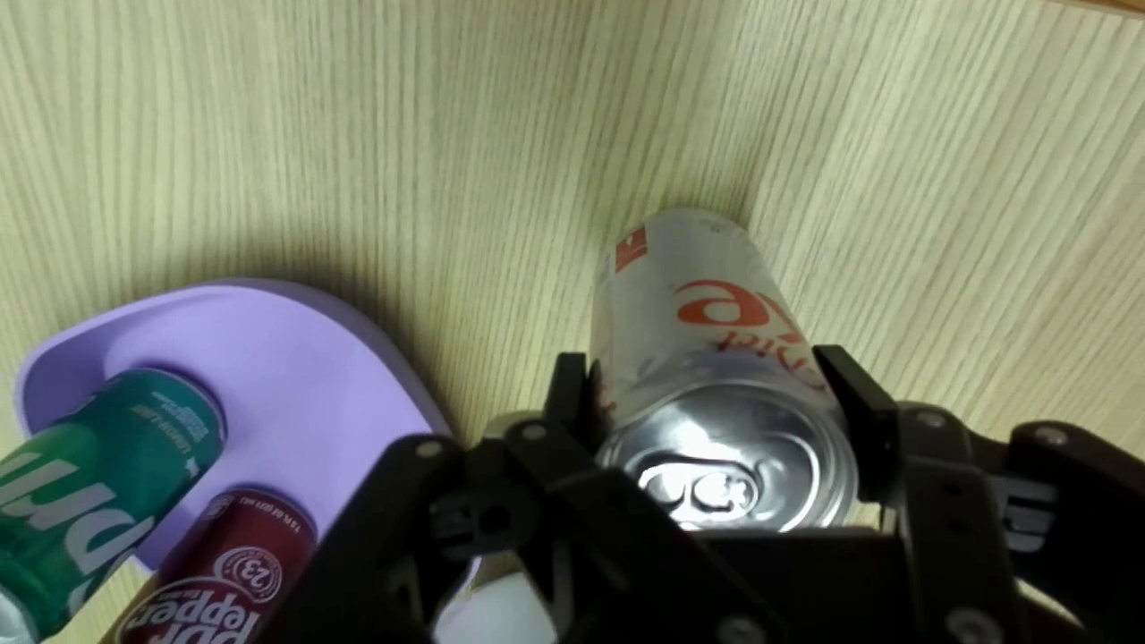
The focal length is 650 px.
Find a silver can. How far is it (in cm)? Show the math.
Pixel: (716, 358)
Edge pixels: (598, 379), (817, 363)
Span in pixels = sqrt((817 - 598)^2 + (379 - 363)^2) = 220 px
Actual span ≈ 4.8 cm
Depth = focal length * actual span / span in pixels = 650 * 4.8 / 220 = 14.2 cm
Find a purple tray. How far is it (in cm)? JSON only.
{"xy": [295, 358], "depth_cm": 28.1}
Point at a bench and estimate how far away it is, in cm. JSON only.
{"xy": [429, 134], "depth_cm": 22.9}
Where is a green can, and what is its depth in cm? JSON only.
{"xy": [99, 501], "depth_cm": 23.5}
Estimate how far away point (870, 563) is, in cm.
8.8
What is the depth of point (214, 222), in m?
0.256
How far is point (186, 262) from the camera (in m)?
0.266
